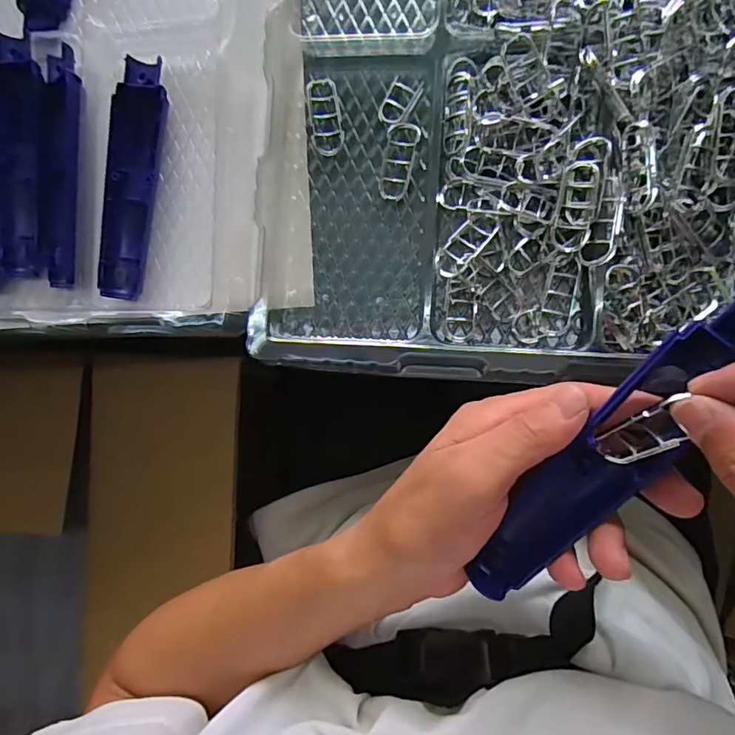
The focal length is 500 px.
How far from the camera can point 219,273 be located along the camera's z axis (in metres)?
0.35

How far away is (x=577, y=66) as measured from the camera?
11.98 inches

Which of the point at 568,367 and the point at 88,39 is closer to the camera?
the point at 568,367

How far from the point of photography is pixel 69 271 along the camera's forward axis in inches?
14.34

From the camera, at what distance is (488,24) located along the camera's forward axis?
1.106 feet

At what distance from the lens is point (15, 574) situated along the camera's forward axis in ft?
2.06

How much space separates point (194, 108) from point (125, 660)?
389mm

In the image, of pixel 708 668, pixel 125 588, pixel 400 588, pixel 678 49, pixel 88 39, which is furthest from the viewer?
pixel 125 588

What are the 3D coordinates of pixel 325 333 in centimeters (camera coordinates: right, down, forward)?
(-2.9, -2.4, 35.2)

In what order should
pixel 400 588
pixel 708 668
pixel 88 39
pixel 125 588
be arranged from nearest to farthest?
1. pixel 400 588
2. pixel 708 668
3. pixel 88 39
4. pixel 125 588

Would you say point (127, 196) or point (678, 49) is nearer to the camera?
point (678, 49)

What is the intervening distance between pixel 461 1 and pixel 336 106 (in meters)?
0.11

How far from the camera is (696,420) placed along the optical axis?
0.631 feet

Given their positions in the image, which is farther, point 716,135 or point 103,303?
point 103,303

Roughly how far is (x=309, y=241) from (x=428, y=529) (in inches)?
8.91

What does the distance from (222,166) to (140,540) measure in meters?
0.48

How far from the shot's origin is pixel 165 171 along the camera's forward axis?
14.67 inches

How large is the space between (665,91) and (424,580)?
0.31 metres

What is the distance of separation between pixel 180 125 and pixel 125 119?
1.49 inches

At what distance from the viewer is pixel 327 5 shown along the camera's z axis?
1.184 ft

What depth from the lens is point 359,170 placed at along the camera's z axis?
0.35 m

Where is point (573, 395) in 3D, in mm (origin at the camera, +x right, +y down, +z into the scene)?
(89, 12, 218)

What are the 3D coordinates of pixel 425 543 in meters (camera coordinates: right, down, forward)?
(0.025, 0.076, 0.218)
